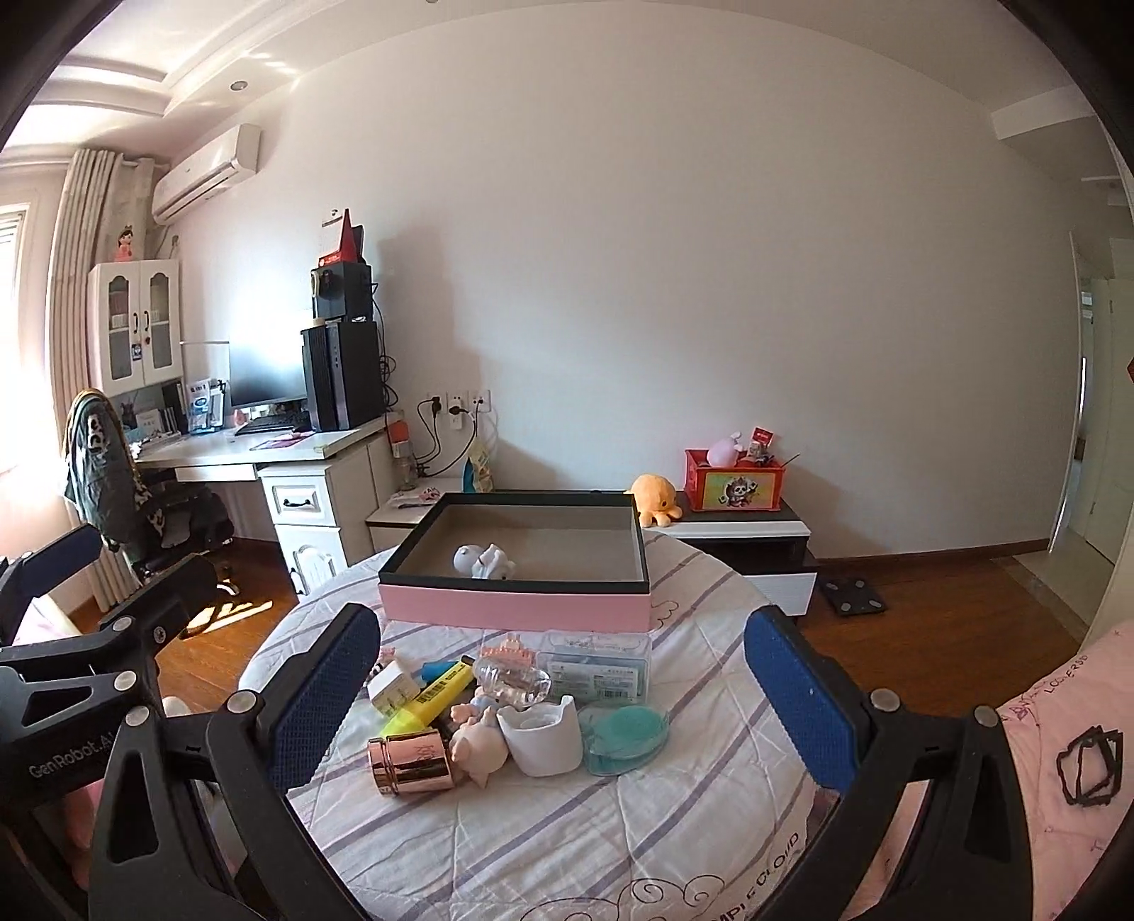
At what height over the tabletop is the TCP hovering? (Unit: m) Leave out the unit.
0.202
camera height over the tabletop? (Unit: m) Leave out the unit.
0.280
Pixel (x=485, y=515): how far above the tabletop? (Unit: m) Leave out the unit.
0.022
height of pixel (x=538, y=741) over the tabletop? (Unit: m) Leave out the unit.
0.033
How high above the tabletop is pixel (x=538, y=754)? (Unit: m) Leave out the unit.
0.022
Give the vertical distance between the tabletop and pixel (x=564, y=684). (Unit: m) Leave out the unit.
0.021
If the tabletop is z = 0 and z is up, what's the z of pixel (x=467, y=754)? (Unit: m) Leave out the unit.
0.033
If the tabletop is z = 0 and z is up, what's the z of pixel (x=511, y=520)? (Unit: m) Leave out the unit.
0.016
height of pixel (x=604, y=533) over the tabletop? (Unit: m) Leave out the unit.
0.000
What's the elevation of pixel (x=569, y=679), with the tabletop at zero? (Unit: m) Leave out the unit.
0.025
